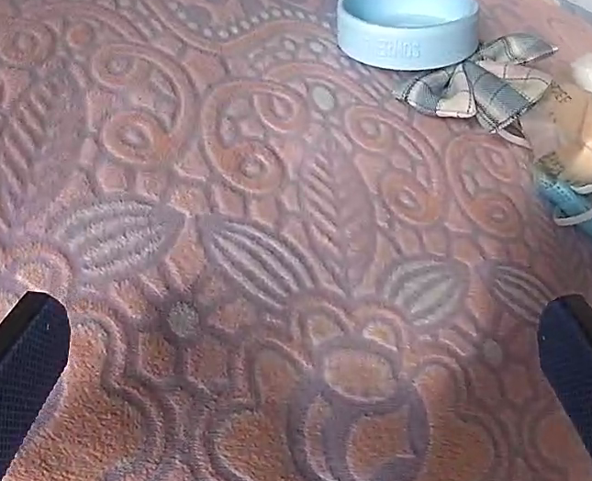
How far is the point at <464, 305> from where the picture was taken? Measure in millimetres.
About 180 mm.
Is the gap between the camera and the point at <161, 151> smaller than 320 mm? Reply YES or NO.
YES.
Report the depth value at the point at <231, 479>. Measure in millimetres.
About 124 mm.
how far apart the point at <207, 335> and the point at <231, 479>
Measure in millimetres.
About 38 mm.
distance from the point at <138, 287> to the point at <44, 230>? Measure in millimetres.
About 30 mm.
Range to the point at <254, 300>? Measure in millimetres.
About 154 mm.
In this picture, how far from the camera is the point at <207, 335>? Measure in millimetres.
About 144 mm.
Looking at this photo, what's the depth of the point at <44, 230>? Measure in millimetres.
About 142 mm.
